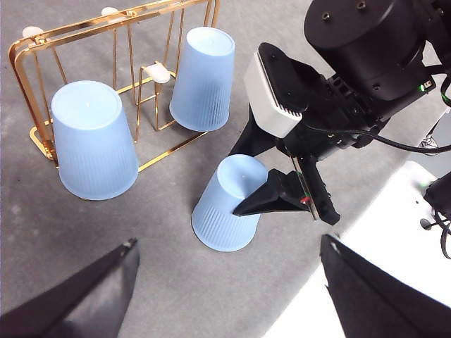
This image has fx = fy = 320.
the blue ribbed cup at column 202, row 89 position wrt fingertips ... 1.4 inches left, 1.1 inches up and 11.2 inches forward
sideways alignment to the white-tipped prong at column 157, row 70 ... 3.0 inches left
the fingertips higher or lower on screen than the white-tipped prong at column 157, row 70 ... lower
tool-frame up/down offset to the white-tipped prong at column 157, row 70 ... 2.0 inches up
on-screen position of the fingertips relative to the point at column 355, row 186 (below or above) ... below
